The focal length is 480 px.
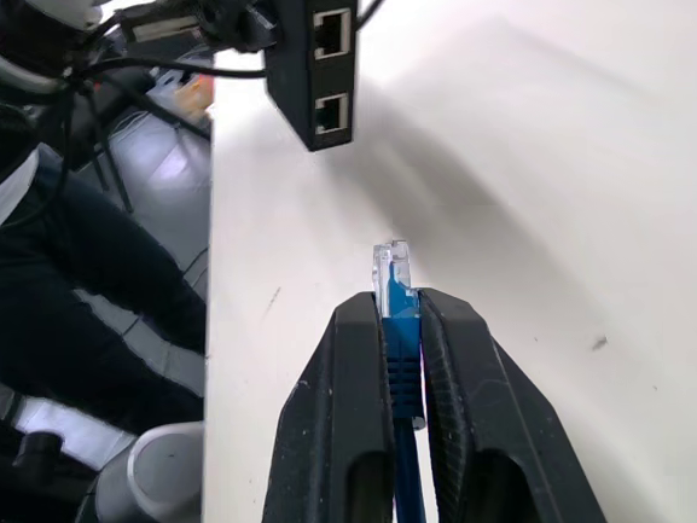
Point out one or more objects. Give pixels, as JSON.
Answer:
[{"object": "blue Ethernet cable", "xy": [395, 317]}]

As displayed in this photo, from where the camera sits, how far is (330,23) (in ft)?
0.51

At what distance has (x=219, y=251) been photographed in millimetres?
292

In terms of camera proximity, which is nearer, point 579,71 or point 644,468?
point 644,468

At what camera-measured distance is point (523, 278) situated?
0.19 metres

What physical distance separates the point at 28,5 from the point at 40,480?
439 millimetres

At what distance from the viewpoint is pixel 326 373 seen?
6.9 cm

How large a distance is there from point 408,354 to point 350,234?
0.16 meters

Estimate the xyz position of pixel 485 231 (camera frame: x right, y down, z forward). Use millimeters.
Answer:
(60, -13, 209)

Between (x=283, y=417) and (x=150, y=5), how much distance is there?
212mm

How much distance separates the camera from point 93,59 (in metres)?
0.26

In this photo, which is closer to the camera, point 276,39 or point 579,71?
point 276,39

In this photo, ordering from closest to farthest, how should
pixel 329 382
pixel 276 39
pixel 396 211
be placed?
pixel 329 382, pixel 276 39, pixel 396 211

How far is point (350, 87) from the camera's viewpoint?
179 mm

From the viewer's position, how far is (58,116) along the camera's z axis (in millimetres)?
271

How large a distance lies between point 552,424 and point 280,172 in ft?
0.90

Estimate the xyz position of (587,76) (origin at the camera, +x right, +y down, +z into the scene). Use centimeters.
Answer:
(12.0, -9.3, 23.7)

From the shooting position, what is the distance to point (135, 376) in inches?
30.38
